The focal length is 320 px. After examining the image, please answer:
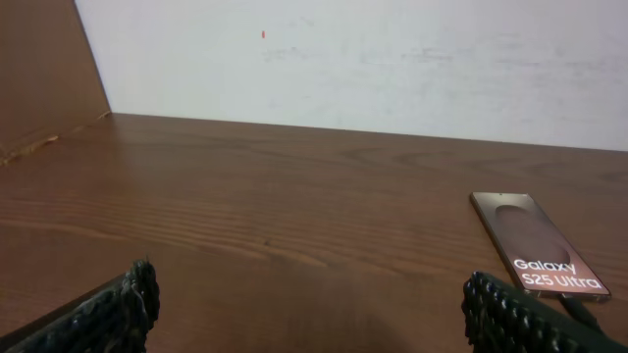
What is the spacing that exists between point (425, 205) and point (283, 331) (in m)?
0.243

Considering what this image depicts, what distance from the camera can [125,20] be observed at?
1.905 feet

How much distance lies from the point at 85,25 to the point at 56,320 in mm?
727

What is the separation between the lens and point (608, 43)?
48.1 centimetres

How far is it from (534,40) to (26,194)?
0.769m

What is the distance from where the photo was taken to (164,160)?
0.505m

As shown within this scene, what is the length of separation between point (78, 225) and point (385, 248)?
0.354 m

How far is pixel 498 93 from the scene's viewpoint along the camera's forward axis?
0.541 m

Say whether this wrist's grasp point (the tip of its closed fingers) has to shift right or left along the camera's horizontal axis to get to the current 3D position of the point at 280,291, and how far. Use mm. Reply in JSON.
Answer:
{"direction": "left", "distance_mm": 32}

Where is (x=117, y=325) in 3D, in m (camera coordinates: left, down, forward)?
(0.048, 0.036, 0.076)

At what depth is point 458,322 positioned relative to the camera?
26.9cm

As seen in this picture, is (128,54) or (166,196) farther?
(128,54)

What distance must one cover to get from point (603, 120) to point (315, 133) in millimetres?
494

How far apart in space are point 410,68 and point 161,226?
454 mm

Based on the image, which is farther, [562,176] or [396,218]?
[562,176]

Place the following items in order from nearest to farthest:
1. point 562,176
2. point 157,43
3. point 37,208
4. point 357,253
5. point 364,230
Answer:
point 357,253, point 364,230, point 37,208, point 562,176, point 157,43

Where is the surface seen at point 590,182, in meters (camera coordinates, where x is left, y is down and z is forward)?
(-0.404, 0.009, 0.465)

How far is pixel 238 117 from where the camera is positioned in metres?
0.642

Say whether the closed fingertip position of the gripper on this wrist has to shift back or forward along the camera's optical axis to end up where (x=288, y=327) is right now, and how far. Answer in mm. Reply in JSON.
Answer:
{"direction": "forward", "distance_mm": 167}

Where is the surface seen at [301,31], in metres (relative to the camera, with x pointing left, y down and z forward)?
(0.025, -0.248, 0.544)

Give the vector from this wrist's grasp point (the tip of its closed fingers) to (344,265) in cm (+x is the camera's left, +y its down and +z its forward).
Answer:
(-3.0, 5.6, 22.7)

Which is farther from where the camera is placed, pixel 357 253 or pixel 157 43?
pixel 157 43

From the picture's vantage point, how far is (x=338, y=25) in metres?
0.528

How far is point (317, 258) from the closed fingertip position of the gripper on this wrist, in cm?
24.0

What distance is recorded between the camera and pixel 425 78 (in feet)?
1.799

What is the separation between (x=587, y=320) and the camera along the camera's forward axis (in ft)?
0.875

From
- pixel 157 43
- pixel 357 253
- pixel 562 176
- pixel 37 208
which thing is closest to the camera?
pixel 357 253
